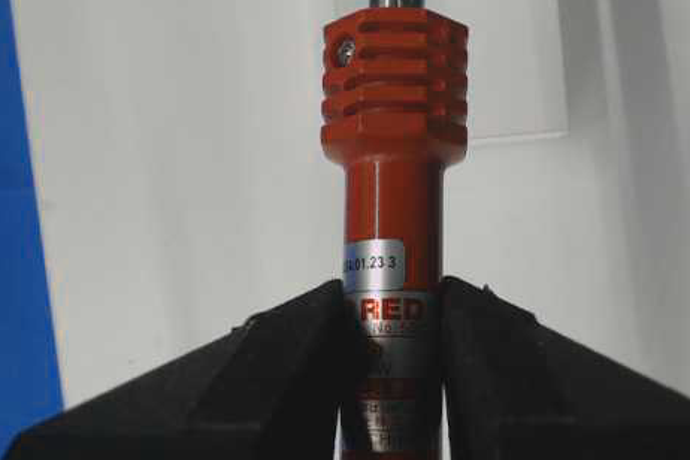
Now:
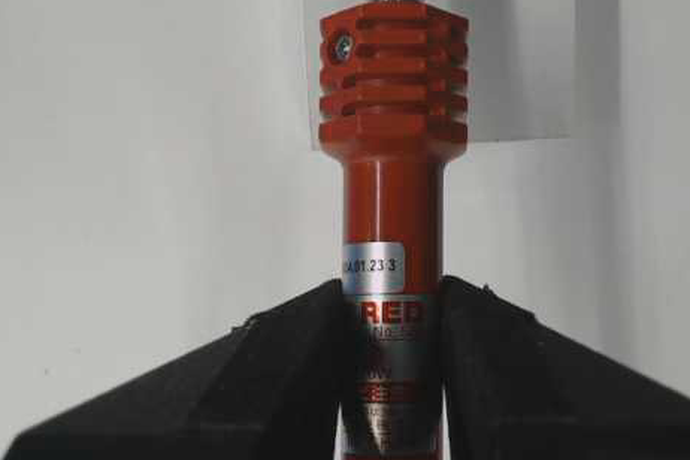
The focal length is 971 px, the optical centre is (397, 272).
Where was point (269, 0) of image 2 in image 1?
[312, 44]
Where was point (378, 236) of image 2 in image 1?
moved
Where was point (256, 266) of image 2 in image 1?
[307, 266]
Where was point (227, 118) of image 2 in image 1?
[280, 141]
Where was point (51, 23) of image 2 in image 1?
[136, 71]
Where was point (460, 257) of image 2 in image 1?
[483, 251]
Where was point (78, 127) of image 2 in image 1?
[158, 155]
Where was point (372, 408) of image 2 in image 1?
moved
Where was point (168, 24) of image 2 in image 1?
[230, 67]
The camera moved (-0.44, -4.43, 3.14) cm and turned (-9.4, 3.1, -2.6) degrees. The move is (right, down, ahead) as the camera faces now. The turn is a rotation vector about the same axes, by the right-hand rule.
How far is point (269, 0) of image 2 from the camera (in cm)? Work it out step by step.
In image 1: (312, 44)
Lens distortion: small
Without the rotation = (312, 44) rotated by (9.4, -3.1, 2.6) degrees = (267, -140)
Disparity in y = -140 - 0 = -140 px
Pixels from centre = -140 - 272 = -412 px
Depth = (focal length × move down - pixels from centre × move ahead) / disparity = (971 × (-4.43) - (-412) × 3.14) / (-140) = (-4301.53 - (-1293.68)) / (-140) = -3007.85 / (-140) = 21.5 cm
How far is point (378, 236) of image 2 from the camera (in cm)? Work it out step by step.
In image 1: it moved, so can't triangulate
Depth by eye ≈ 15.3 cm
